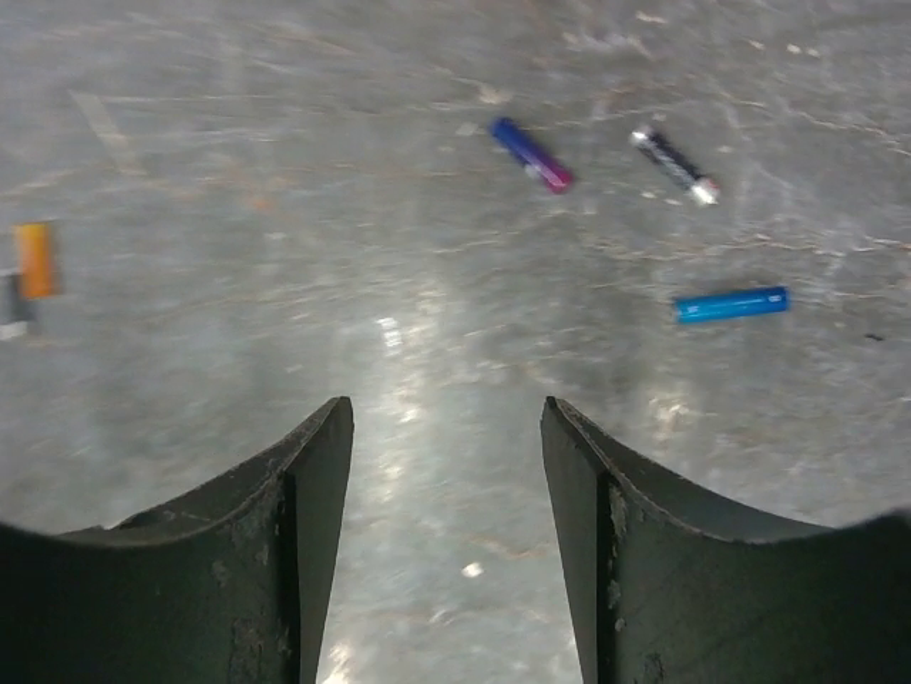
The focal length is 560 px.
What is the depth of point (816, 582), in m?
0.044
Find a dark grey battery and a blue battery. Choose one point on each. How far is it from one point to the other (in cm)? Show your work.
Dark grey battery: at (646, 138), depth ≈ 23.0 cm
Blue battery: at (770, 299), depth ≈ 22.0 cm
Gap in the image plane ≈ 8.2 cm
Depth gap = 23.0 - 22.0 = 1.0 cm
Total distance = √(gap in the image plane² + depth gap²) = √(8.2² + 1.0²) = 8.3 cm
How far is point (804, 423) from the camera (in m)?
0.228
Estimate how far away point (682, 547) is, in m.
0.062
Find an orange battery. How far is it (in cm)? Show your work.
Position in the image: (33, 235)
Edge pixels: (33, 223), (39, 296)
Size in pixels = √((39 - 33)² + (296 - 223)²) = 73 px
Actual size ≈ 4.4 cm
Depth = focal length · actual size / size in pixels = 560 · 4.4 / 73 = 33.8 cm
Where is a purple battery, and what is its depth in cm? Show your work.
Position in the image: (538, 164)
Edge pixels: (493, 122), (567, 189)
Size in pixels = √((567 - 493)² + (189 - 122)²) = 100 px
Actual size ≈ 4.5 cm
Depth = focal length · actual size / size in pixels = 560 · 4.5 / 100 = 25.2 cm
